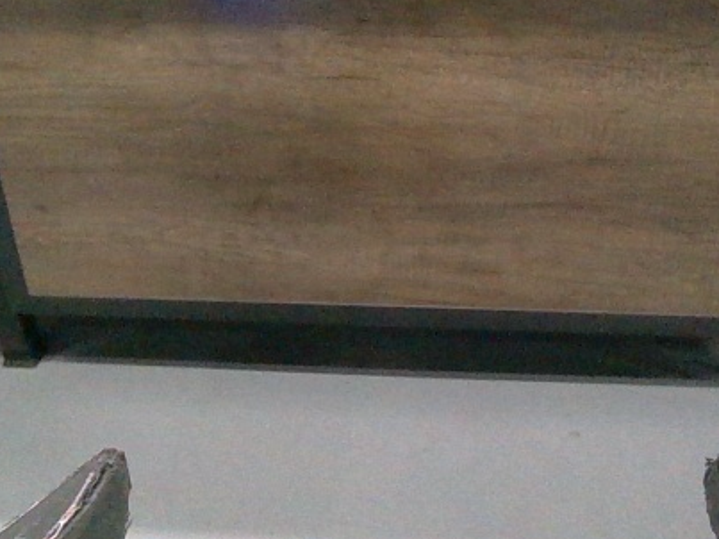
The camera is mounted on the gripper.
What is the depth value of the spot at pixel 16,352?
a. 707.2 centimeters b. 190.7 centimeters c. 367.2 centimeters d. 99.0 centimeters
d
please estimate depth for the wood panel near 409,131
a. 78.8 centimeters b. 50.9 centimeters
a
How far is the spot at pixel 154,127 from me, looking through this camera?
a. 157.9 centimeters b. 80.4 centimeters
b
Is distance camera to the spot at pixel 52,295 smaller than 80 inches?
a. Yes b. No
a
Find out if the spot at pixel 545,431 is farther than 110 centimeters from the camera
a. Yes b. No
b
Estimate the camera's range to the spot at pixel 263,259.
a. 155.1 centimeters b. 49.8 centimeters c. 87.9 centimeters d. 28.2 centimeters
c
